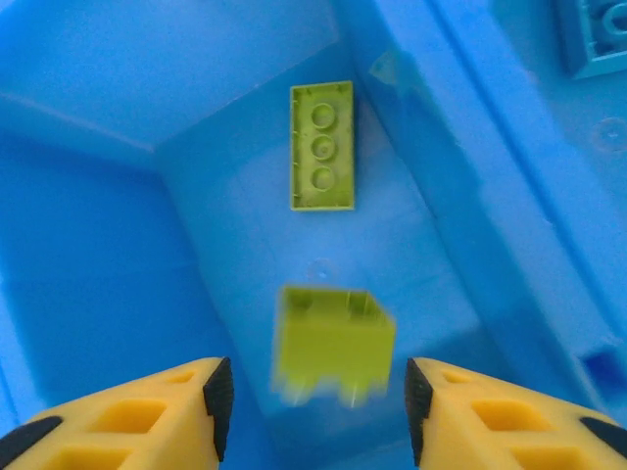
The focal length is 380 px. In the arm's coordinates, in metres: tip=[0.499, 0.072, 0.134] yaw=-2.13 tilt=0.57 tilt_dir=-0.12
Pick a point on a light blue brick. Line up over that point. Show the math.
Light blue brick: at (598, 33)
Going straight down, the gripper lands at: (373, 311)
Error right in the picture ≈ 0.101 m
Error up in the picture ≈ 0.126 m
Picture right, in the arm's axes = (cos(yaw), sin(yaw)) = (cos(-2.13), sin(-2.13)) = (-0.531, -0.848)
Picture up, in the arm's axes = (-sin(yaw), cos(yaw)) = (0.848, -0.531)
Move = error right × picture right + error up × picture up = 0.101 × (-0.531, -0.848) + 0.126 × (0.848, -0.531) = (0.053, -0.153) m
New position = tip + move = (0.499, 0.072) + (0.053, -0.153) = (0.552, -0.081) m
Length of the move = √(0.053² + (-0.153)²) = 0.162 m
Lined up to begin with (within 0.02 m)? 0.162 ≥ 0.02, so no
